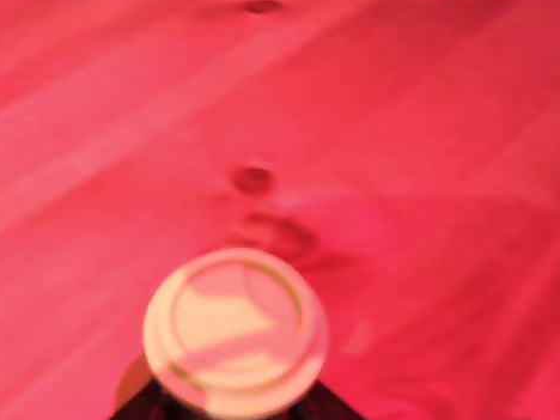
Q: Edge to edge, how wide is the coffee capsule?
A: I'd estimate 3.4 cm.
